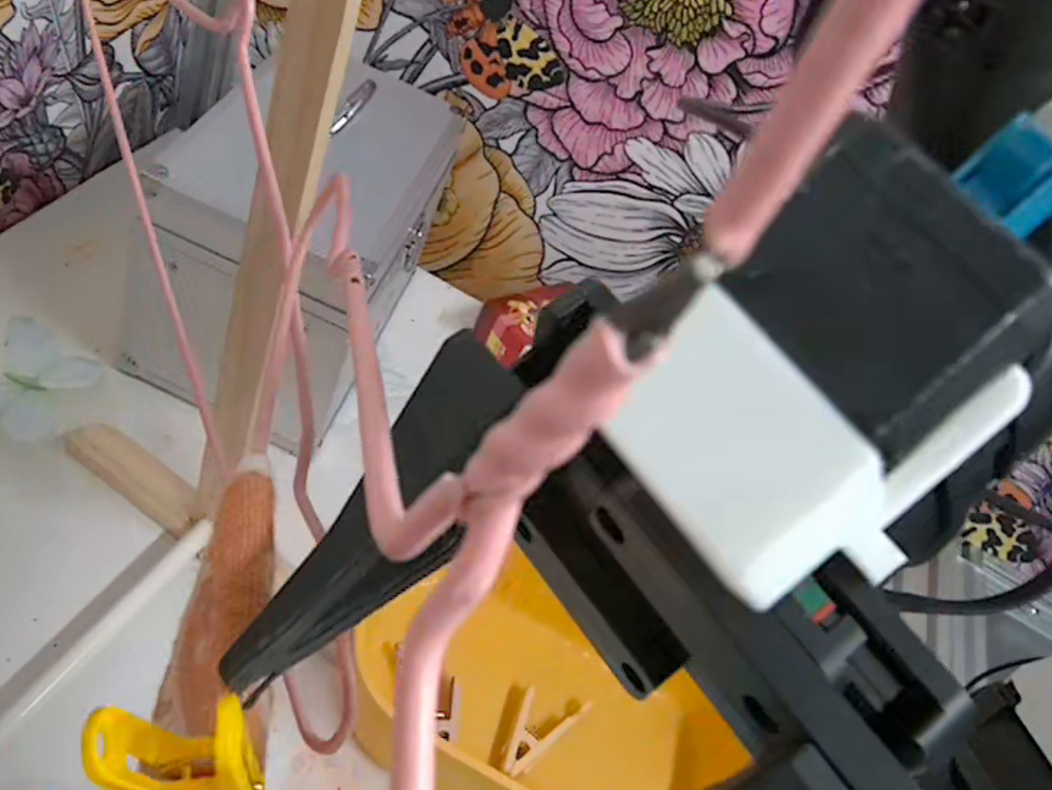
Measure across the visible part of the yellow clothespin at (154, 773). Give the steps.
Physical span ≈ 3.1 cm
Edges: (94, 781), (257, 761)
Apparent span = sqrt((257 - 94)^2 + (781 - 761)^2) = 164 px
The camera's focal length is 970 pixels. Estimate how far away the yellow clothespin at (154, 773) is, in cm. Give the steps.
Distance from the camera = focal length * physical span / apparent span = 970 * 3.1 / 164 = 18.3 cm
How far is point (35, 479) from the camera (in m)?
0.621
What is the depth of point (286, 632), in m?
0.187
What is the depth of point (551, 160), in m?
0.854
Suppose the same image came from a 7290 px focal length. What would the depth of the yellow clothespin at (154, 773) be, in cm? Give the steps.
Distance from the camera = focal length * physical span / apparent span = 7290 * 3.1 / 164 = 137.8 cm
